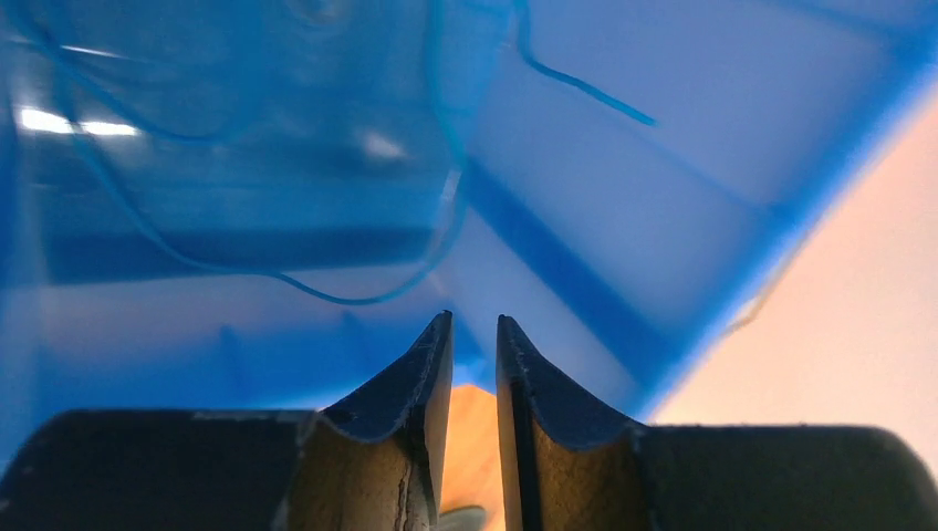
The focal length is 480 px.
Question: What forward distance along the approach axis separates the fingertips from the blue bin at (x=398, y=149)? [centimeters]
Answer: Approximately 5.9 cm

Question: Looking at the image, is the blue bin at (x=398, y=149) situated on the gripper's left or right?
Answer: Left

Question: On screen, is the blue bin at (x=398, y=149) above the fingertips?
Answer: Yes

